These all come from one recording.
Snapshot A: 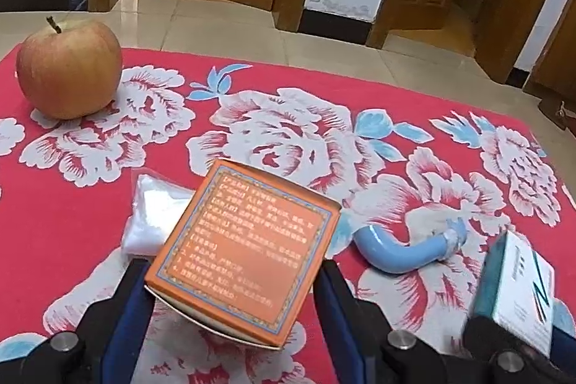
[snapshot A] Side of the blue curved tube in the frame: right.
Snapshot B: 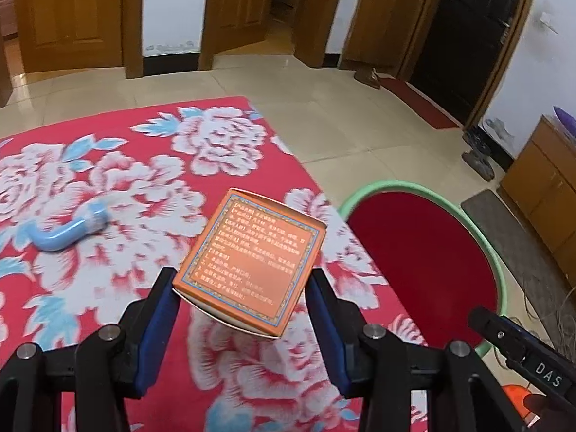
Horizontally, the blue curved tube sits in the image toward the left.
